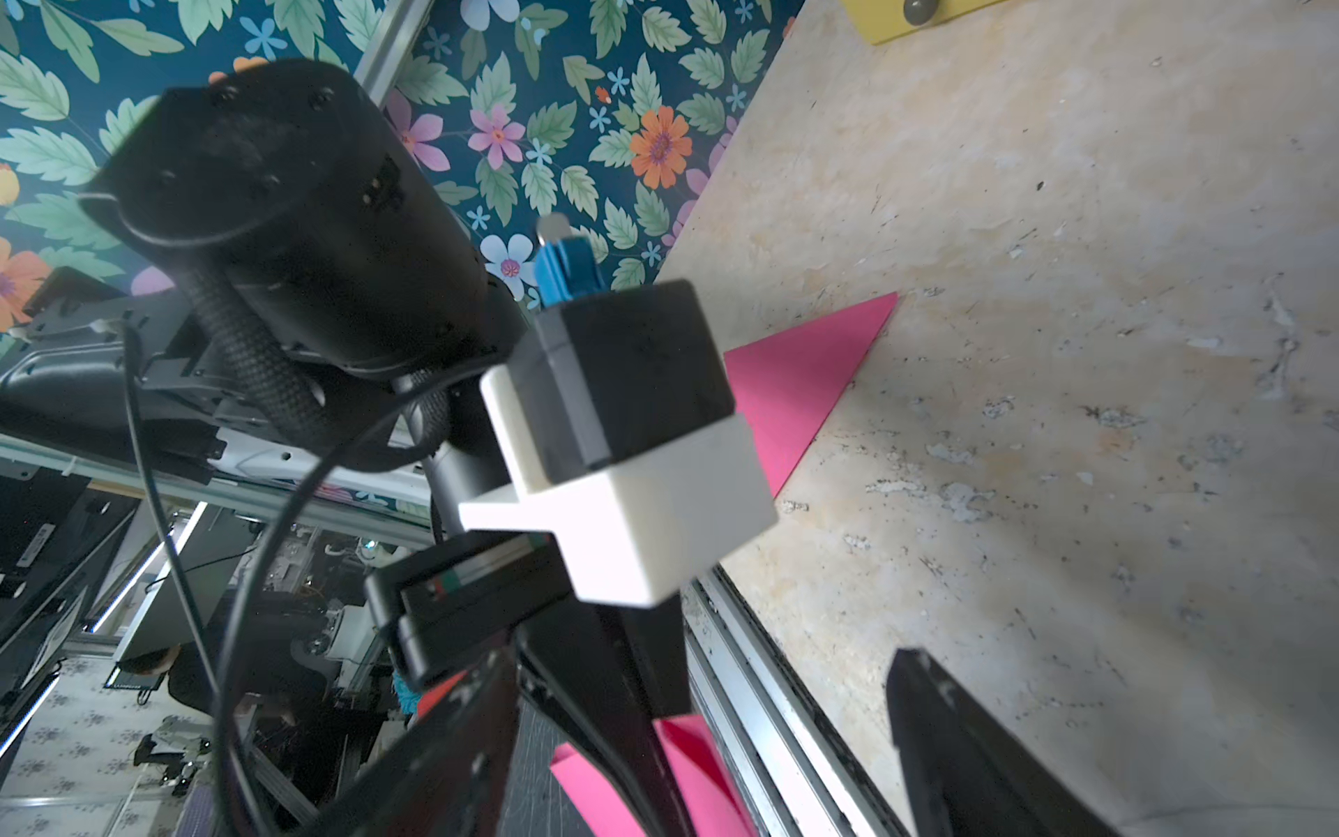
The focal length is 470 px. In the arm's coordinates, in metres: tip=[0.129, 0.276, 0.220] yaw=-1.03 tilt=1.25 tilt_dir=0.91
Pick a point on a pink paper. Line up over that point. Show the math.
Pink paper: pixel (685, 736)
Where the gripper would land: (1045, 731)
Gap right in the picture ≈ -0.032 m
Gap up in the picture ≈ -0.007 m
Picture right, in the arm's axes = (cos(yaw), sin(yaw)) = (cos(-1.03), sin(-1.03)) = (0.515, -0.857)
Picture up, in the arm's axes = (-sin(yaw), cos(yaw)) = (0.857, 0.515)
Move = gap right × picture right + gap up × picture up = -0.032 × (0.515, -0.857) + (-0.007) × (0.857, 0.515) = (-0.022, 0.024) m
Goal = tip + move = (0.129, 0.276) + (-0.022, 0.024) = (0.107, 0.300) m
Distance to move = √((-0.022)² + 0.024²) = 0.033 m
Lined up before moving (within 0.02 m)? 0.033 ≥ 0.02, so no
